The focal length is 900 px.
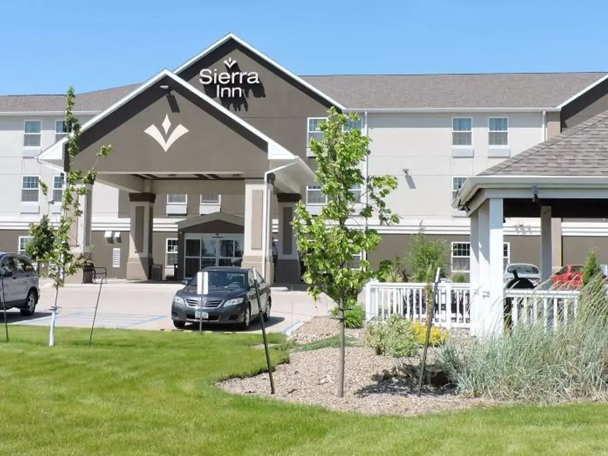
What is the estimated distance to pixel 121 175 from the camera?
39.9 meters

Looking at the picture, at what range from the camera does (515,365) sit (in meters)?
11.2

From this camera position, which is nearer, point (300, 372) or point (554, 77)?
point (300, 372)

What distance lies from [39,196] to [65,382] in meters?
36.7

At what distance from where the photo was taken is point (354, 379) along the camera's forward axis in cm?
1308

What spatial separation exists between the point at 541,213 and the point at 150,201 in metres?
26.3

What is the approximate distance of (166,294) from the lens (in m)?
34.2

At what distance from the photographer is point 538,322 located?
38.9 ft

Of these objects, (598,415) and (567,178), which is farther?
(567,178)

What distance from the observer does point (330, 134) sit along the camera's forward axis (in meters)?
11.2

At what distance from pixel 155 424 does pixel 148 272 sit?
33407 millimetres

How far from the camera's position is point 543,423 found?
30.8ft

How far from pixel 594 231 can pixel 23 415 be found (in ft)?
124

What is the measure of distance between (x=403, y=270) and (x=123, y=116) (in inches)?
529

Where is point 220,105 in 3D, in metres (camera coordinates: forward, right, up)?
(41.03, -3.83, 5.65)

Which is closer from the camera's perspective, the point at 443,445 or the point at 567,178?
the point at 443,445

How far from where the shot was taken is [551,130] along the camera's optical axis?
144ft

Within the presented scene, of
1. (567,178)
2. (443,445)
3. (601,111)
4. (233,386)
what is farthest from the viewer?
(601,111)

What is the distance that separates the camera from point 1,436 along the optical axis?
27.5 feet

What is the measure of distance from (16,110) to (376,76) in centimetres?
1979

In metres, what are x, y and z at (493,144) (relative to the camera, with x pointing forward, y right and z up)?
(44.40, 9.26, 4.10)

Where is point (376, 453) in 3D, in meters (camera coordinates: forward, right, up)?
(8.06, 0.63, -1.98)

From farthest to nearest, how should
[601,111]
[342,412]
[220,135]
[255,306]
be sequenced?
[601,111] > [220,135] > [255,306] > [342,412]
